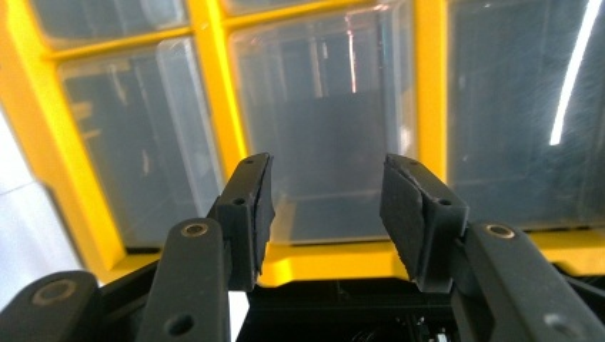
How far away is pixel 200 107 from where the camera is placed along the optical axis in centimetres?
15.0

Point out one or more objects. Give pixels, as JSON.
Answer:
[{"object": "clear drawer", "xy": [336, 121]}]

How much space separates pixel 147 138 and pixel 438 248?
15.0 centimetres

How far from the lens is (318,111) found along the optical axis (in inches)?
5.81

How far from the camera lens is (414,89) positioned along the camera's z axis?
5.36 inches

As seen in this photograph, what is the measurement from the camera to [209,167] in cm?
16.1

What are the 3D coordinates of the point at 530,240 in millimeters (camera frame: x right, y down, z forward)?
(48, 15, 65)

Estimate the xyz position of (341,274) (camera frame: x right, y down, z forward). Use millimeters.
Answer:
(22, 57, 169)

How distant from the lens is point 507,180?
5.93 inches

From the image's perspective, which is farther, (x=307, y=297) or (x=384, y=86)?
(x=307, y=297)

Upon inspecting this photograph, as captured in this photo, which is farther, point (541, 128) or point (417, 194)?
point (541, 128)

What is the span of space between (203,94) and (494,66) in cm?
13.2

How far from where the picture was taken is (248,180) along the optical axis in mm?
89

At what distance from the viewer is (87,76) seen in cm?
15.6

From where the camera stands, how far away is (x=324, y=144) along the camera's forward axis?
153mm

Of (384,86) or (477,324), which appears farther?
(384,86)

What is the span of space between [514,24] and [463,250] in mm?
111

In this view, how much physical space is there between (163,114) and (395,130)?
0.116 metres
